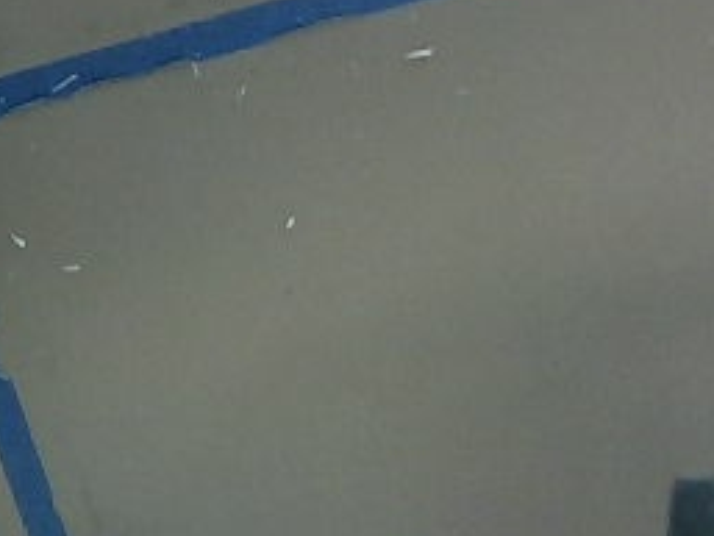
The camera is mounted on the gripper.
From the lens, the point at (432,529) is about 362 mm away.
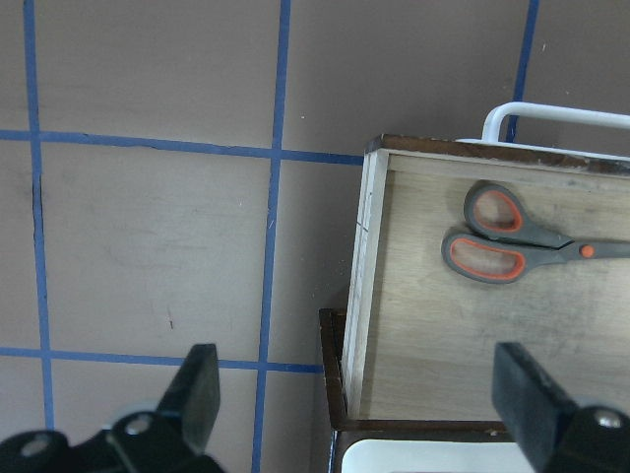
From the lens, the point at (341,94) is about 458 mm away.
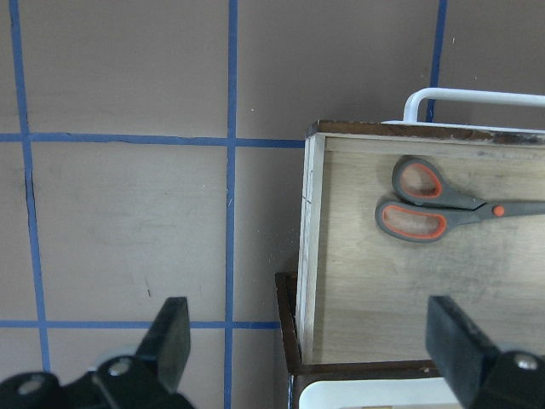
From the lens, the point at (495,279) is about 393 mm away.
